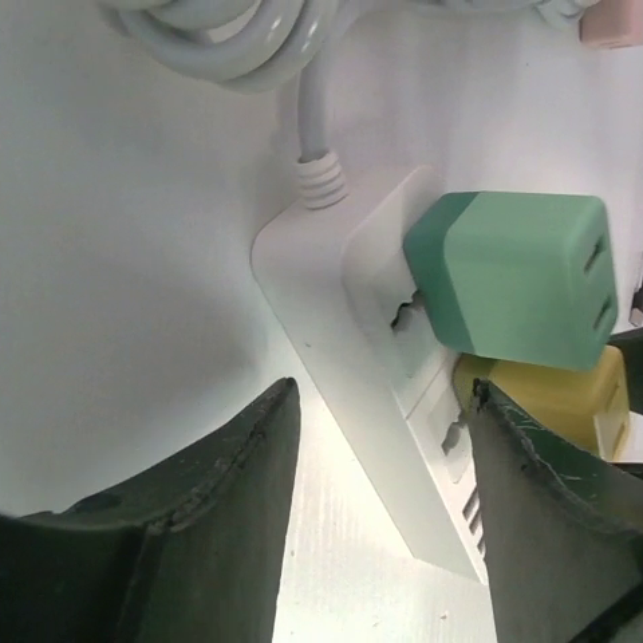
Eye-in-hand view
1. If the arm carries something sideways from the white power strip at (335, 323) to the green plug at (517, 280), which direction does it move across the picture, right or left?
right
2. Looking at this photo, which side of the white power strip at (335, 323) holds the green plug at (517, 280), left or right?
right
